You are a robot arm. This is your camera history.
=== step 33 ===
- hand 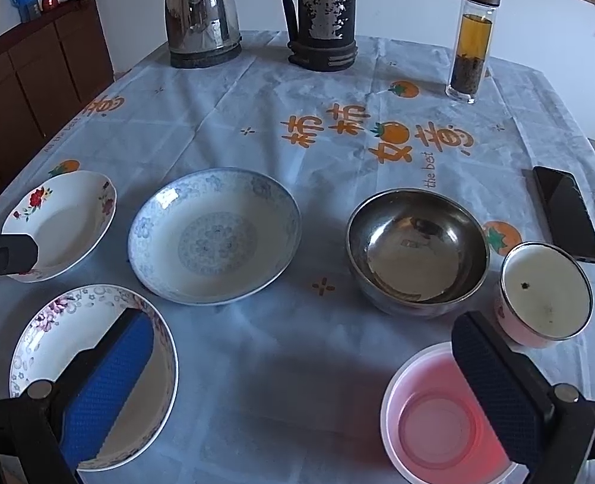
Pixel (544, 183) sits 41.1 cm from the camera.
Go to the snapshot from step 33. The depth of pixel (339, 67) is 62.2 cm.
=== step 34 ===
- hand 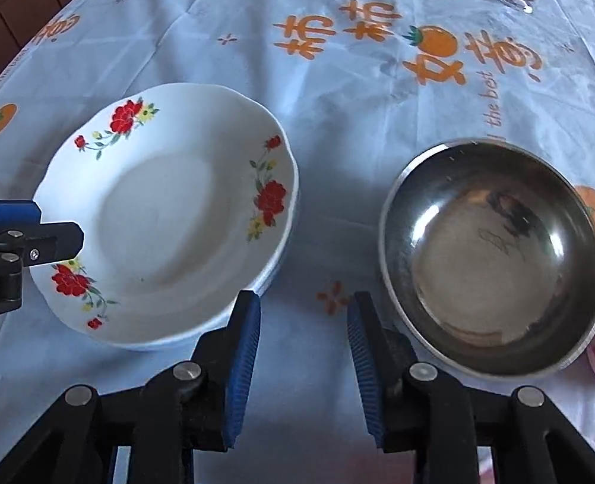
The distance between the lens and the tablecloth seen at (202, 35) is 32.5 cm.
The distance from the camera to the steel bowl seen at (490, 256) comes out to 18.4 cm.
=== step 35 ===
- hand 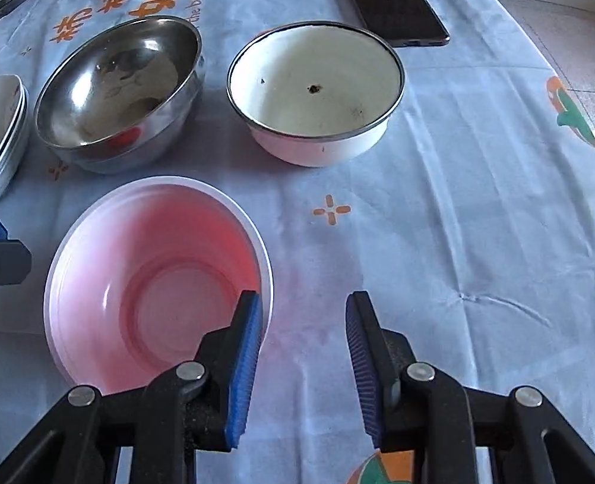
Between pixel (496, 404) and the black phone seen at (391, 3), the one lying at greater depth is the black phone seen at (391, 3).
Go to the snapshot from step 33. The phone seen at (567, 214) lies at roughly 37.5 cm from the camera.
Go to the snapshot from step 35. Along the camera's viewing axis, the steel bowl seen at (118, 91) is 23.5 cm out.
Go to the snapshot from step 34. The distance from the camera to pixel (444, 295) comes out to 18.5 cm.
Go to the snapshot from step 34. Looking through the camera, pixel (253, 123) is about 21.4 cm away.
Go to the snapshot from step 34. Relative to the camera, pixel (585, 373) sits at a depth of 17.0 cm.
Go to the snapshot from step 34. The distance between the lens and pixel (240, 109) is 21.9 cm.
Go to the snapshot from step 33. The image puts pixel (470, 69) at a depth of 51.5 cm.
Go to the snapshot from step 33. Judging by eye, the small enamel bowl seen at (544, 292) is 31.3 cm from the camera.
